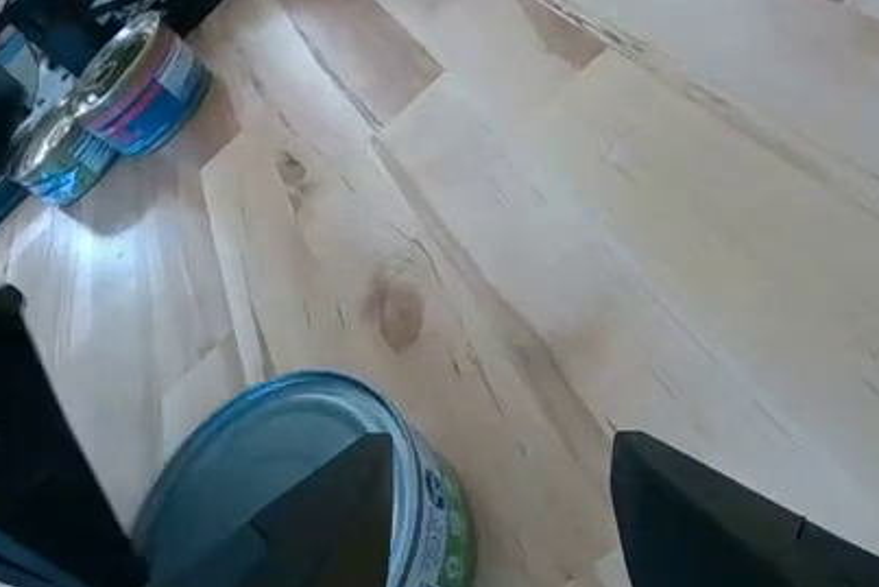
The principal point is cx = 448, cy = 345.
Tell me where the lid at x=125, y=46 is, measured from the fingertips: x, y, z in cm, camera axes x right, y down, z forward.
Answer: (-21.5, -20.8, 33.6)
